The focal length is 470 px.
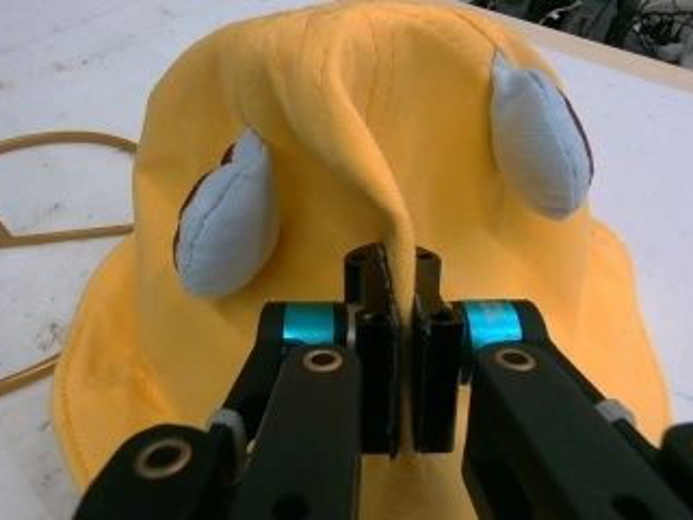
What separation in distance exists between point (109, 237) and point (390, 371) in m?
0.183

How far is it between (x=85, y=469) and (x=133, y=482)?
10.8 centimetres

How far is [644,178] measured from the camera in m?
0.240

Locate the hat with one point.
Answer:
[369,139]

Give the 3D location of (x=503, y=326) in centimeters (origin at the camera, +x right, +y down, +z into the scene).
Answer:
(2.7, 1.1, 8.2)

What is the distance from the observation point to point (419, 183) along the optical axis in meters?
0.145

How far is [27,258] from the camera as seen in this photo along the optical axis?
0.683 feet

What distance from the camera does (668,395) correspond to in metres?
0.166

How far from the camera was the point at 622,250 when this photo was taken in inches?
8.13

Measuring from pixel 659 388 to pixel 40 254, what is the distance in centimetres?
25.7

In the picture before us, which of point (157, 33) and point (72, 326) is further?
point (157, 33)

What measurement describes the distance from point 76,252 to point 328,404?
0.193 m

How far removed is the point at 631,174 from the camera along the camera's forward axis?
0.793 ft

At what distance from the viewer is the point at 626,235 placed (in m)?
0.215

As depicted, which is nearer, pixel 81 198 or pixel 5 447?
pixel 5 447

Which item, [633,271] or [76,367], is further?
[633,271]

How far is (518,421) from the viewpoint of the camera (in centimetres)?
5.8

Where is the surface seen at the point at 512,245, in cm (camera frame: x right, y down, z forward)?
(5.6, -0.5, 16.1)
